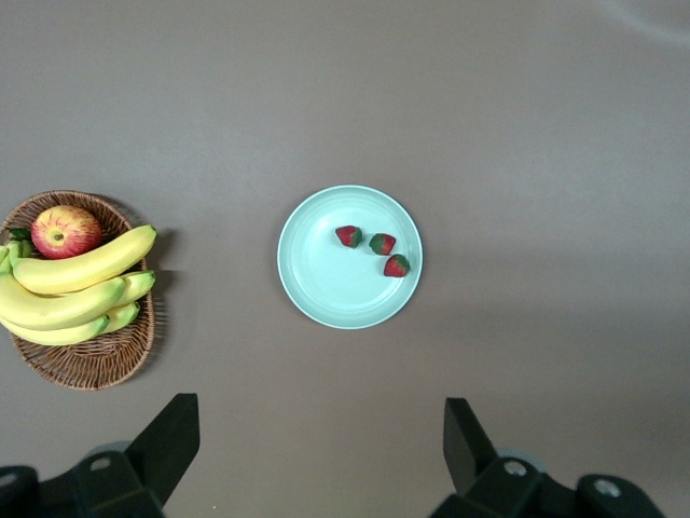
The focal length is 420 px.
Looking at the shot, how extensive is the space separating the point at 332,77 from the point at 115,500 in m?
0.567

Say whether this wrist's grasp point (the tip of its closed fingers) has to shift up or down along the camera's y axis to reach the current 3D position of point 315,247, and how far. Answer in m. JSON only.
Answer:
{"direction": "up", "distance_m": 0.085}

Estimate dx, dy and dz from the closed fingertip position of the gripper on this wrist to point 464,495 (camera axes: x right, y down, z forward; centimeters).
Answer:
(3.5, -1.3, -7.5)

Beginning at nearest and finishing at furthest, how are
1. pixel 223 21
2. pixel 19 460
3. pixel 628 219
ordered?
pixel 223 21, pixel 628 219, pixel 19 460

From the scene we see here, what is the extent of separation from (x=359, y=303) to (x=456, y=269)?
148mm

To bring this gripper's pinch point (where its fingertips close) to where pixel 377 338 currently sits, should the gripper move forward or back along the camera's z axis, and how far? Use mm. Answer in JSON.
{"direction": "forward", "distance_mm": 450}

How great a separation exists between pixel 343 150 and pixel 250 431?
0.438 meters

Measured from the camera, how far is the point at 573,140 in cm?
57.8

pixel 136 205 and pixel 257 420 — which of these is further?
pixel 257 420

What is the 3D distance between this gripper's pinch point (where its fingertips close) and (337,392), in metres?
0.479

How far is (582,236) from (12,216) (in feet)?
2.583

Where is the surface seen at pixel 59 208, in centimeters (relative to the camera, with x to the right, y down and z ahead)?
(-36.5, -6.9, 52.3)

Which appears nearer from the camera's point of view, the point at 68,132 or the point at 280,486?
the point at 68,132

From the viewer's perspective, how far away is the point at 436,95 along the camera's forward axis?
56.9 centimetres

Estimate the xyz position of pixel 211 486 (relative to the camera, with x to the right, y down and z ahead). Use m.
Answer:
(-0.213, 0.346, 0.645)

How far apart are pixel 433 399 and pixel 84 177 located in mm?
597

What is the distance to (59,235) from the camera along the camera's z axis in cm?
52.2

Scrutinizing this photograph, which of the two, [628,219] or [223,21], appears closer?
[223,21]

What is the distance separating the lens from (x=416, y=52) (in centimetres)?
56.1

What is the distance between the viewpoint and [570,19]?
55.7cm

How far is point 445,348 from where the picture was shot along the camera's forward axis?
2.024 ft

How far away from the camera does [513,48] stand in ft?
1.840

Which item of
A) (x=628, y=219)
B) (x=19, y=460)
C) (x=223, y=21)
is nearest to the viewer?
(x=223, y=21)

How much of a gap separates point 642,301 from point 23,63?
0.931 m

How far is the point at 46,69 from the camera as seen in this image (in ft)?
1.842

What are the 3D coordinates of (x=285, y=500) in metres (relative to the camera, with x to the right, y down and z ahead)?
(-0.099, 0.369, 0.648)

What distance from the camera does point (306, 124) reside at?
0.573 meters
